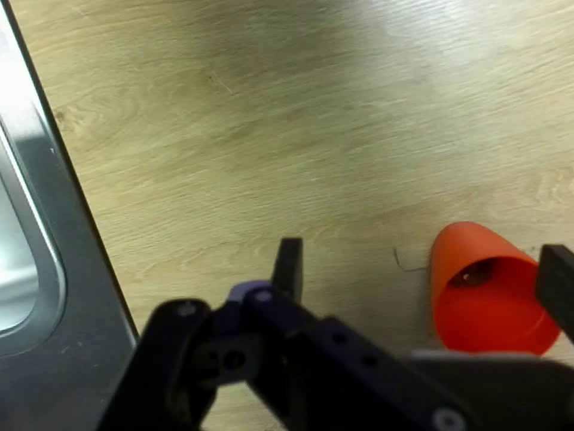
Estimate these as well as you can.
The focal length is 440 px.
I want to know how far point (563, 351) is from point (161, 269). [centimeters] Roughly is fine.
41 cm
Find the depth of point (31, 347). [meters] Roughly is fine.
0.52 m
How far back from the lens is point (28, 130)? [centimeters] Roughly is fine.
45 cm
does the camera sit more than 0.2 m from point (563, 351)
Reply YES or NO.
YES
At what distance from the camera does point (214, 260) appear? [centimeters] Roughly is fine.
45 cm
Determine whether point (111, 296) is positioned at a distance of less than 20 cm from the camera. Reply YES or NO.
NO
